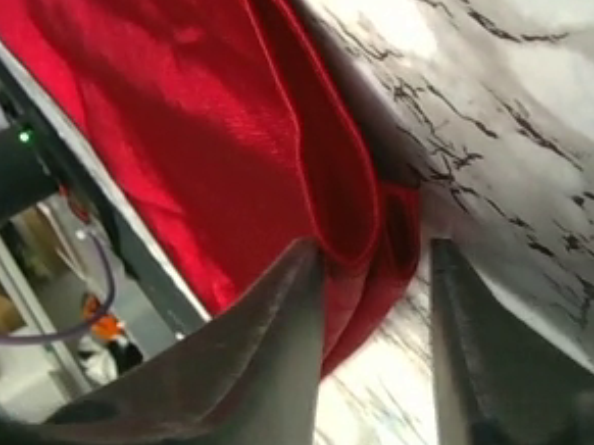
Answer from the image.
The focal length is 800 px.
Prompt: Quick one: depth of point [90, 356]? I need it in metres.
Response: 2.466 metres

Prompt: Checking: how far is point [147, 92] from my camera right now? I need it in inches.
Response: 10.8 inches

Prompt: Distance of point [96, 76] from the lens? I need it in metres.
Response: 0.329 metres

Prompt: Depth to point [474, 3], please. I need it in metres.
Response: 0.106 metres

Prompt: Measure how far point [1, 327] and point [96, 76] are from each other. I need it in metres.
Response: 2.531 metres

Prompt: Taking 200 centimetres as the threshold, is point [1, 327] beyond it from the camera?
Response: yes

